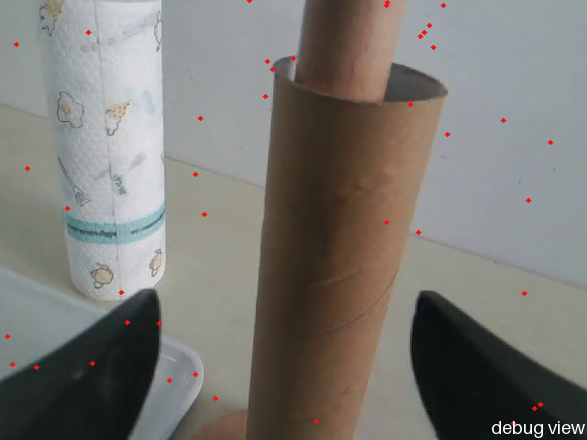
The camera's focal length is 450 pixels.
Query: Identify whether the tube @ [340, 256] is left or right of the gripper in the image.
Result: right
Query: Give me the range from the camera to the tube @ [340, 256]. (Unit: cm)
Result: 13.4
